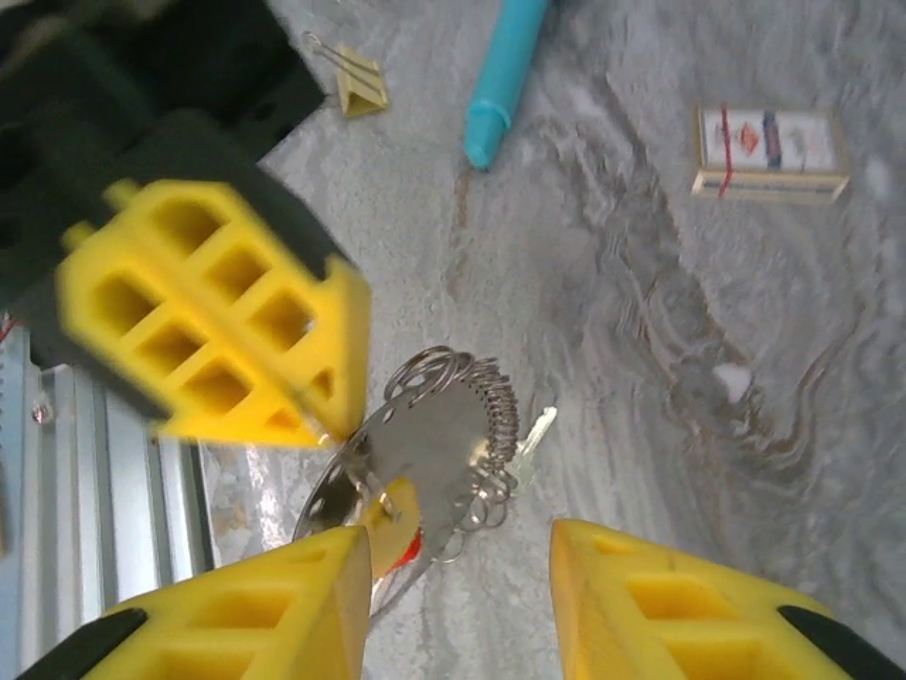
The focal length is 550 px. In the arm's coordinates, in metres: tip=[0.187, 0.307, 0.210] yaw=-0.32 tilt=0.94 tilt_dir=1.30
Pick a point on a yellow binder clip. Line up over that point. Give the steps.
Yellow binder clip: pixel (360, 81)
Where the gripper would land: (489, 607)
Offset right in the picture ≈ -0.078 m
Offset up in the picture ≈ 0.353 m
Picture right, in the arm's axes = (cos(yaw), sin(yaw)) = (cos(-0.32), sin(-0.32)) = (0.949, -0.315)
Picture up, in the arm's axes = (-sin(yaw), cos(yaw)) = (0.315, 0.949)
Move = offset right * picture right + offset up * picture up = -0.078 * (0.949, -0.315) + 0.353 * (0.315, 0.949) = (0.037, 0.360) m
New position = tip + move = (0.187, 0.307) + (0.037, 0.360) = (0.224, 0.667) m
Distance to move = sqrt(0.037^2 + 0.360^2) = 0.362 m
Lined up before moving (within 0.02 m)? 0.362 >= 0.02, so no
